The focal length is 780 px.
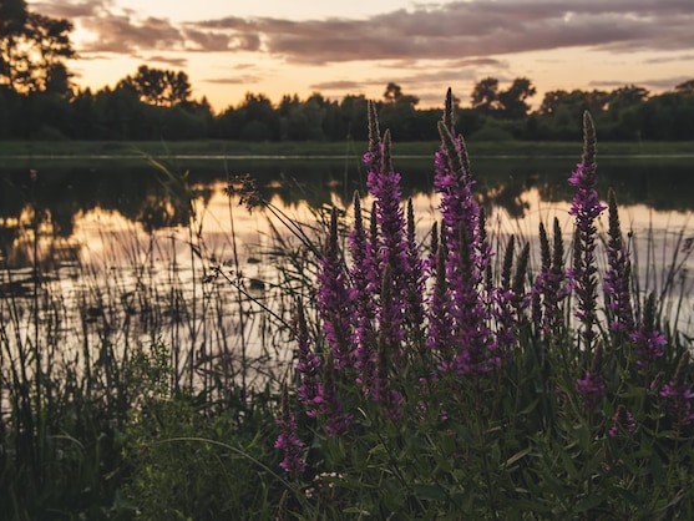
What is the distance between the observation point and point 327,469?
4995mm

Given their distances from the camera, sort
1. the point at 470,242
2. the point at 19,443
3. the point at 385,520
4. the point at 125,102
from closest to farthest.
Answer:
the point at 470,242 → the point at 385,520 → the point at 19,443 → the point at 125,102

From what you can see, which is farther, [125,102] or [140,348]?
[125,102]

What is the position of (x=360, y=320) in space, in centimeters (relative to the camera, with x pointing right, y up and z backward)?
(5, -24, -310)

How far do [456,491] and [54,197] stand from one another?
29.0 meters

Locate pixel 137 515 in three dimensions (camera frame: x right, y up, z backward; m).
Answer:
(-1.25, -1.52, -4.60)

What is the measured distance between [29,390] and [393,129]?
3290 centimetres

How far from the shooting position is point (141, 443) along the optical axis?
470 cm

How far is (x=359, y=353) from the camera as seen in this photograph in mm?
3045

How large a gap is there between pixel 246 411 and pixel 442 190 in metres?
4.05

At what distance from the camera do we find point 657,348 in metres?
3.28

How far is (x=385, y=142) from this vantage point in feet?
10.5

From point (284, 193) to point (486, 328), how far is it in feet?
93.5

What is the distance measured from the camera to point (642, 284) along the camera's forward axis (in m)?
13.0

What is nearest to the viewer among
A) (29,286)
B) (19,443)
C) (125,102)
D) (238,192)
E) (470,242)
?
(470,242)

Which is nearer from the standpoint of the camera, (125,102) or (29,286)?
(29,286)

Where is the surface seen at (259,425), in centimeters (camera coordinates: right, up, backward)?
(-70, -132, -621)

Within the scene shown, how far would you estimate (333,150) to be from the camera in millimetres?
65240

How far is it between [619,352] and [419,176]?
31189mm

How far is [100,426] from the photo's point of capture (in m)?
6.90

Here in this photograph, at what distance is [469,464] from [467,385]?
43 centimetres

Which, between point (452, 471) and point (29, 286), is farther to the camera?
point (29, 286)

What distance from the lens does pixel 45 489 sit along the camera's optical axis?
559 cm
